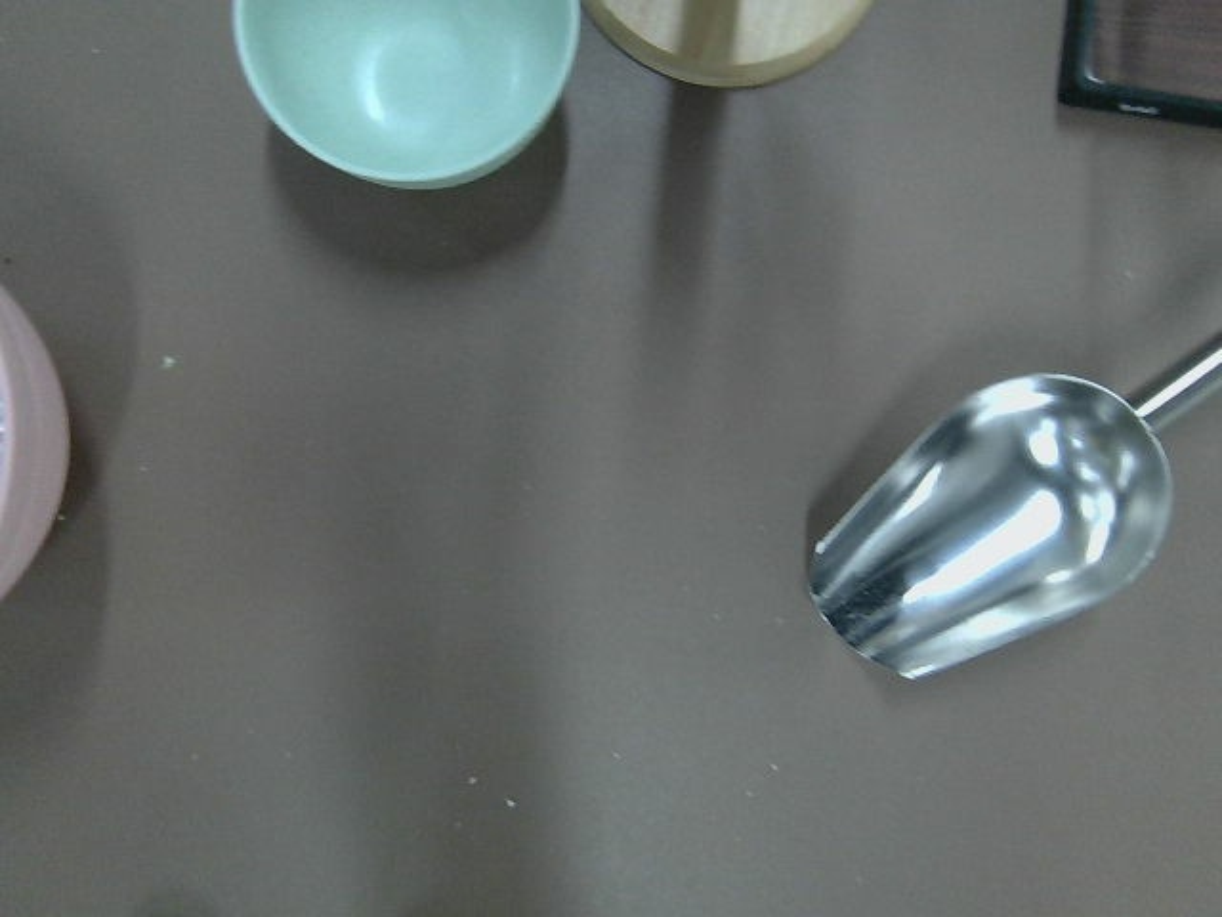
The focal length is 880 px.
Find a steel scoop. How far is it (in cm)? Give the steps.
Position in the image: (995, 524)
Opposite edges: (810, 595), (1161, 445)
Size in pixels = √((1161 - 810)² + (595 - 445)²) = 382 px
Actual size ≈ 15.0 cm
Distance = focal length × actual size / size in pixels = 880 × 15.0 / 382 = 34.6 cm
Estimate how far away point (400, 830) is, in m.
0.386
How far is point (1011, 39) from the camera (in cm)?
40.2
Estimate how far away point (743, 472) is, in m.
0.393
